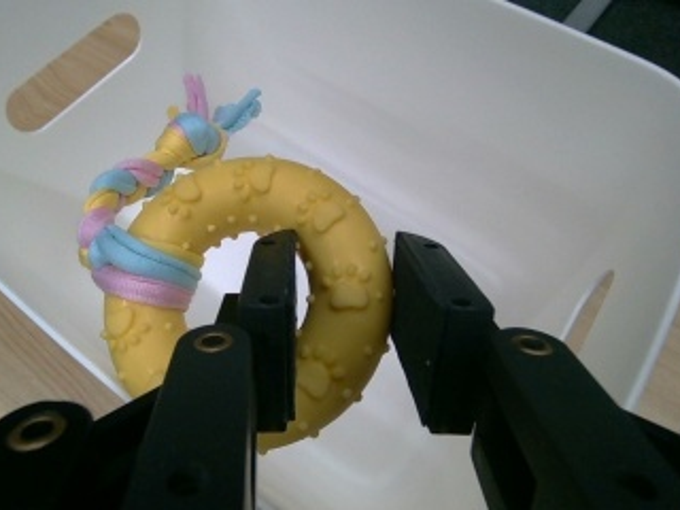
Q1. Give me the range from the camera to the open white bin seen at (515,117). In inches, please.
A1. 8.1 inches

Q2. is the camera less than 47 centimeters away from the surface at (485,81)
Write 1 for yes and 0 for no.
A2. 1

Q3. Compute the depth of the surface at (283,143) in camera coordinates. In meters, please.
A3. 0.314 meters

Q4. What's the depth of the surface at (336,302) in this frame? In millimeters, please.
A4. 98 millimeters

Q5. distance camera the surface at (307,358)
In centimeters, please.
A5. 9.8 centimeters

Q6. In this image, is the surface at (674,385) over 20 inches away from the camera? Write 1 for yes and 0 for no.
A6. 0

